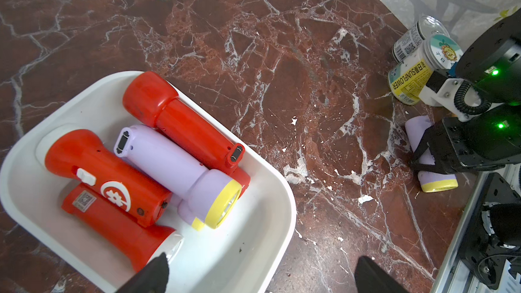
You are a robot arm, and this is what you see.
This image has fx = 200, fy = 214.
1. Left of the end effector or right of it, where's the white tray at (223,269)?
Left!
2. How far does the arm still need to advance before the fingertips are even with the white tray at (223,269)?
9.1cm along the approach axis.
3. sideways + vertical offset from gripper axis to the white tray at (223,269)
You'd move 4.4cm to the left and 13.5cm down.
